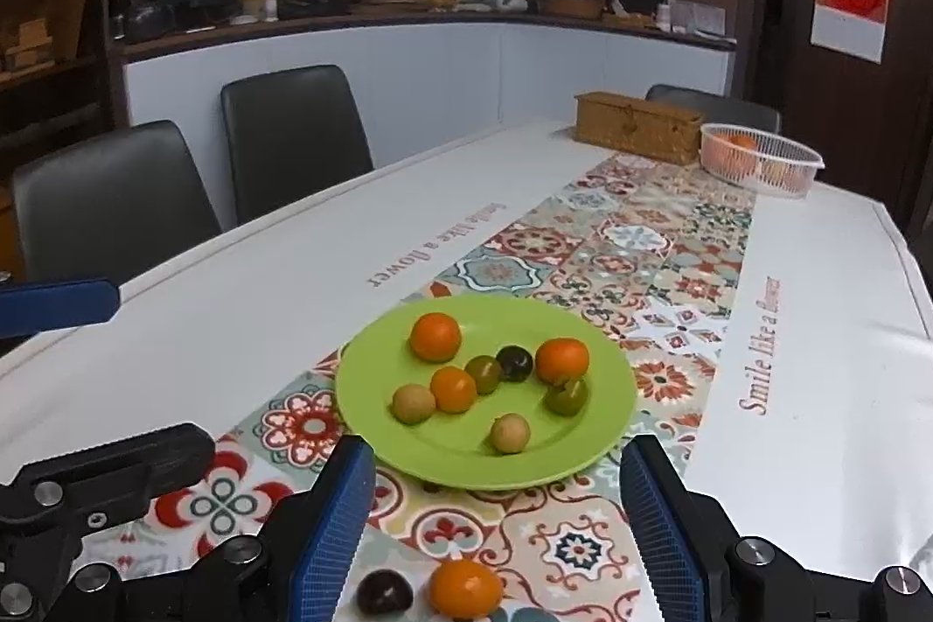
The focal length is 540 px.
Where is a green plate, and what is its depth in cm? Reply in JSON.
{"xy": [443, 449], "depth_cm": 33.8}
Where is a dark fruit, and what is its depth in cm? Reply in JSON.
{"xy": [385, 591], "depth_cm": 23.4}
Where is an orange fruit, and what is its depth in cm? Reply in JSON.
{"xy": [463, 587], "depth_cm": 23.6}
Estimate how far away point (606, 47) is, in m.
1.844
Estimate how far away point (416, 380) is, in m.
0.403
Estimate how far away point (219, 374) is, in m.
0.396
